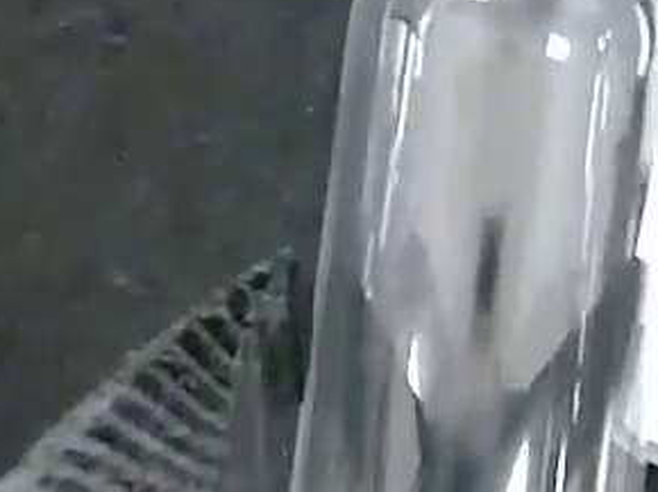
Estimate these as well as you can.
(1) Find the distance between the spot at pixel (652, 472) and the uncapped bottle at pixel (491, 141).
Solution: 5.1 cm
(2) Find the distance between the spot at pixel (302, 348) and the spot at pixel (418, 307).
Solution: 2.1 cm
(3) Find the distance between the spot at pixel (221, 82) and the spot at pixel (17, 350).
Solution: 5.1 cm
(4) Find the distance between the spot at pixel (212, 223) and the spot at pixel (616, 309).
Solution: 6.0 cm
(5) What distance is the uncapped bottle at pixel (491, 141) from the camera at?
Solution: 12.6 cm
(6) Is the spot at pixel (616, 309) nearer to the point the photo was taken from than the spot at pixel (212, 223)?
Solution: yep
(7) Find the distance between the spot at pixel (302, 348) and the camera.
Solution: 14.0 cm
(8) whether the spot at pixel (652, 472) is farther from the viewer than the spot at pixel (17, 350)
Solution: nope
